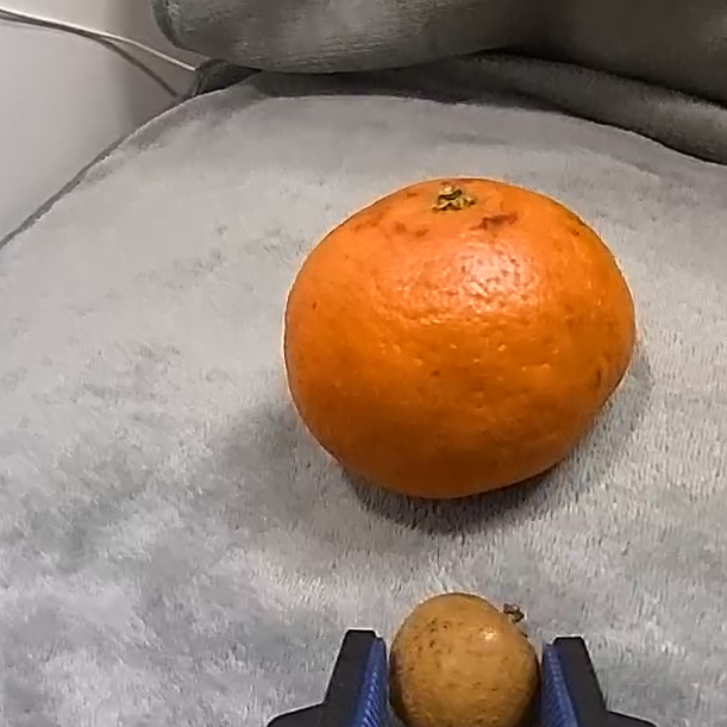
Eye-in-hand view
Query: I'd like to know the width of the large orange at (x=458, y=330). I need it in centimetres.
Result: The large orange at (x=458, y=330): about 7.1 cm.
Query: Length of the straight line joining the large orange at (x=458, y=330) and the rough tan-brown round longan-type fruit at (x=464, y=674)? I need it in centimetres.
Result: Close to 5.8 cm.
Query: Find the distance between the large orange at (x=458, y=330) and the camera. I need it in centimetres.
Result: Close to 12.6 cm.
